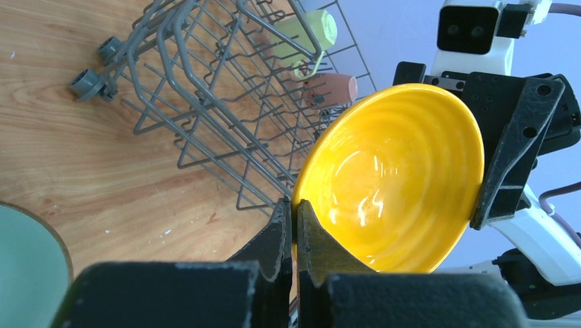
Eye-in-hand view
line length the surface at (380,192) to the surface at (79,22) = 14 inches
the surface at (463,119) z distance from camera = 6 inches
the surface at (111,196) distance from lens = 12 inches
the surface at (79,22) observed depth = 13 inches
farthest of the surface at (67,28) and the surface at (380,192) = the surface at (67,28)
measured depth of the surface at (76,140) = 12 inches
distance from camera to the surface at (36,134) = 11 inches
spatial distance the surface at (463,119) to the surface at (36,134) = 13 inches
